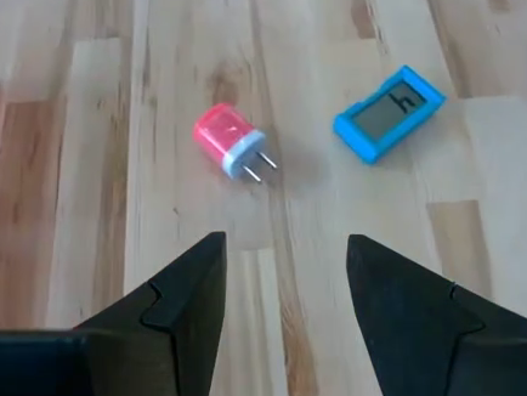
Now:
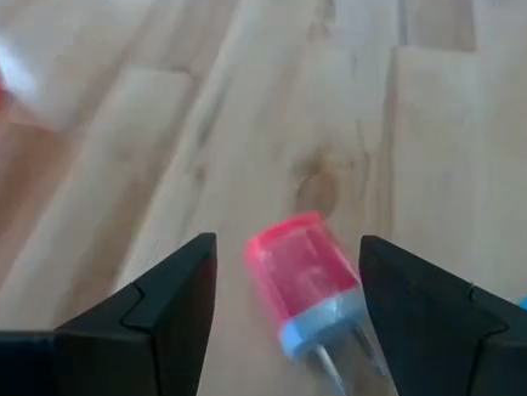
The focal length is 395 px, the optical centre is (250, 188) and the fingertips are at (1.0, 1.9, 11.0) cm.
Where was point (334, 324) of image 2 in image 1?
[246, 150]
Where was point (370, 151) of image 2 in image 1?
[249, 60]
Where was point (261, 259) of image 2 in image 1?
[203, 133]
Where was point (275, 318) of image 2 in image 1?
[218, 158]
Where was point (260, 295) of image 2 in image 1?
[207, 151]
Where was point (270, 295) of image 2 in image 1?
[212, 148]
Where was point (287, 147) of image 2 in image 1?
[199, 71]
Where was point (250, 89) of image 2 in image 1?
[165, 38]
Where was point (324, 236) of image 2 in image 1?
[232, 112]
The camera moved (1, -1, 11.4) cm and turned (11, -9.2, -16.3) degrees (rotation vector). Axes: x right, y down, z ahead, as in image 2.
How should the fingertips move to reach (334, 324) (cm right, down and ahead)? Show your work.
In image 1: (246, 150)
Lens distortion: small
Corrected for the turn = (246, 150) rotated by (-11, 9.2, 16.3) degrees = (309, 235)
Shift in y = 235 - 324 = -89 px
Pixels from centre = 235 - 188 = 47 px
Depth = (focal length × move down - pixels from centre × move ahead) / shift = (395 × (-1) - 47 × 11.4) / (-89) = (-395 - 535.8) / (-89) = -930.8 / (-89) = 10.5 cm
Right of the camera = (x - centre x) × depth / focal length = (334 - 250) × 10.5 / 395 = 2.2 cm
Down from the camera = (y - centre y) × depth / focal length = (324 - 188) × 10.5 / 395 = 3.6 cm
Offset = (right, down, depth) - fingertips = (2.2, 3.6, 10.5) - (1.0, 1.9, 11.0) = (1.2, 1.7, -0.5) cm
Between the fingers? maybe
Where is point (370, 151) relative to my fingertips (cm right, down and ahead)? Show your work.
In image 1: (249, 60)
Lens distortion: small
Corrected for the turn = (249, 60) rotated by (-11, 9.2, 16.3) degrees = (336, 151)
Shift in x = 336 - 370 = -34 px
Pixels from centre = 336 - 250 = 86 px
Depth = (focal length × move right - pixels from centre × move ahead) / shift = (395 × 1 - 86 × 11.4) / (-34) = (395 - 980.4) / (-34) = -585.4 / (-34) = 17.2 cm
Right of the camera = (x - centre x) × depth / focal length = (370 - 250) × 17.2 / 395 = 5.2 cm
Down from the camera = (y - centre y) × depth / focal length = (151 - 188) × 17.2 / 395 = -1.6 cm
Offset = (right, down, depth) - fingertips = (5.2, -1.6, 17.2) - (1.0, 1.9, 11.0) = (4.2, -3.5, 6.2) cm
Between the fingers? no
